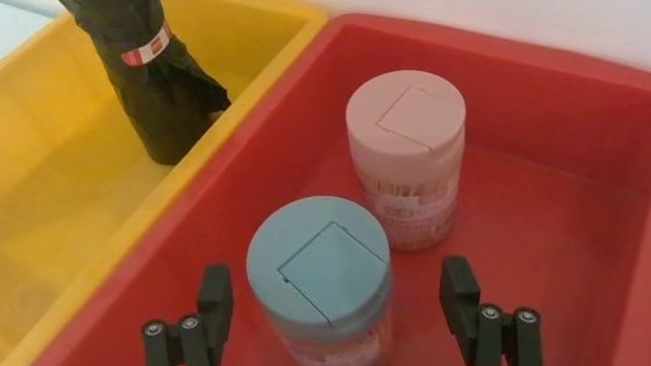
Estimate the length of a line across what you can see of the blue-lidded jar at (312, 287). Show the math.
Real span ~ 4.6 cm
Opposite edges: (252, 287), (390, 287)
Span in the image = 390 - 252 = 138 px
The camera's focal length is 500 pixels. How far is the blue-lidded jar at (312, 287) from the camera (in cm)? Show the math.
Depth = focal length * real span / span in the image = 500 * 4.6 / 138 = 16.7 cm
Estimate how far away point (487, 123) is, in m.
0.274
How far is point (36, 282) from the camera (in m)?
0.282
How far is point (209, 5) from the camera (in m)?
0.324
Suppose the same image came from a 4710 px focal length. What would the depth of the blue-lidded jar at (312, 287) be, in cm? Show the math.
Depth = focal length * real span / span in the image = 4710 * 4.6 / 138 = 157.0 cm
